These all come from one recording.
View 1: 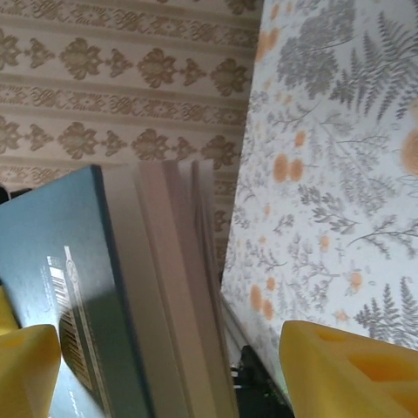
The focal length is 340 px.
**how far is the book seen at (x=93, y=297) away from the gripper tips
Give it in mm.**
34 mm.

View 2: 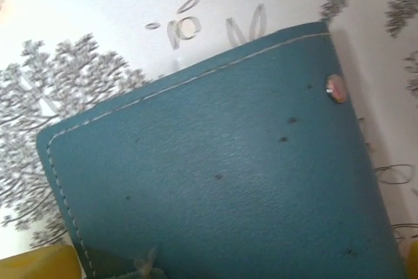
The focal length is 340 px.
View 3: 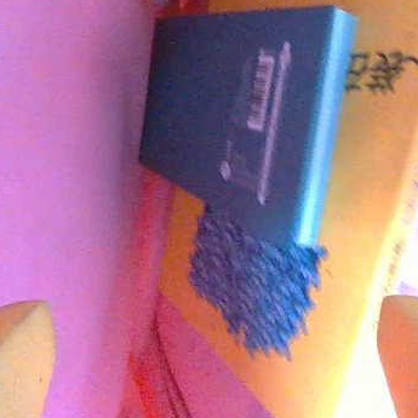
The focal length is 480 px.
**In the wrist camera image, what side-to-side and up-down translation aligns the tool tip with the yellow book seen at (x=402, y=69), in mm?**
Right by 64 mm and up by 26 mm.

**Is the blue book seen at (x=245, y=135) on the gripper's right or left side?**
Right.

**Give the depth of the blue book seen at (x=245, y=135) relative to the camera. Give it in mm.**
201 mm.

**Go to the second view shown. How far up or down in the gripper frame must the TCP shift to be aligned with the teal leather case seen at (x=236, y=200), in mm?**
Up by 23 mm.

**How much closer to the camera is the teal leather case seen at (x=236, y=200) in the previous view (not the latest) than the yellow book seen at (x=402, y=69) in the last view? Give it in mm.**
80 mm.

